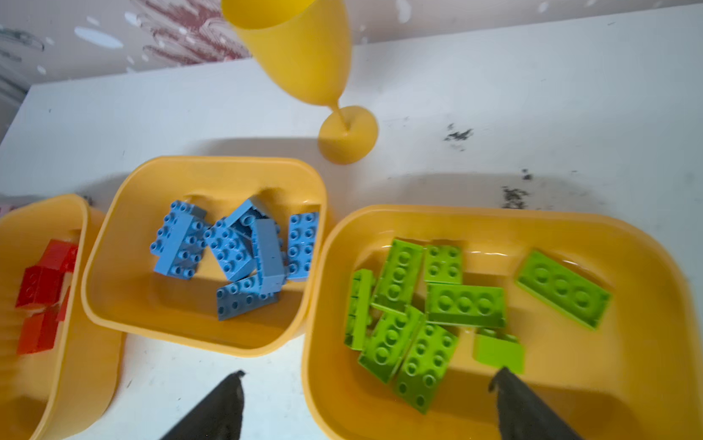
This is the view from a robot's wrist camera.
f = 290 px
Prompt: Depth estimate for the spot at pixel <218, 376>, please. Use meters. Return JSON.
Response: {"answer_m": 0.298}

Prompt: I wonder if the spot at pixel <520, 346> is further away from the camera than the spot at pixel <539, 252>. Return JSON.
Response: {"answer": false}

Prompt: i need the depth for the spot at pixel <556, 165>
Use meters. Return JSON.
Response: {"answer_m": 0.266}

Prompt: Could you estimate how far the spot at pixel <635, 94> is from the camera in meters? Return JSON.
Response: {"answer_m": 0.265}

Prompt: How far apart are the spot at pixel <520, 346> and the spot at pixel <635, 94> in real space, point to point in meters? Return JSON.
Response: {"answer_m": 0.266}

